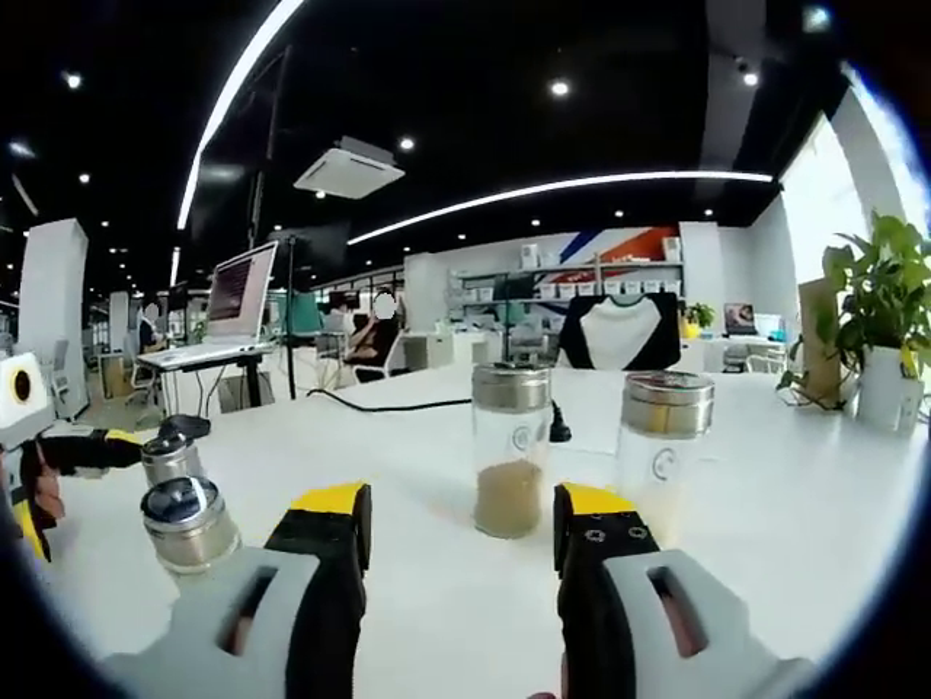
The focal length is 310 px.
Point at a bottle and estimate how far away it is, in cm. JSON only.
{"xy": [512, 411], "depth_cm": 18.1}
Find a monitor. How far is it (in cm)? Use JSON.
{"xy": [240, 277], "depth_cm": 61.3}
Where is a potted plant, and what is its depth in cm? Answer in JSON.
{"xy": [700, 313], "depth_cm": 220.0}
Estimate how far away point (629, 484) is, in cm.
13.3
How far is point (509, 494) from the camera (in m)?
0.18
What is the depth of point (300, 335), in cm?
163.5
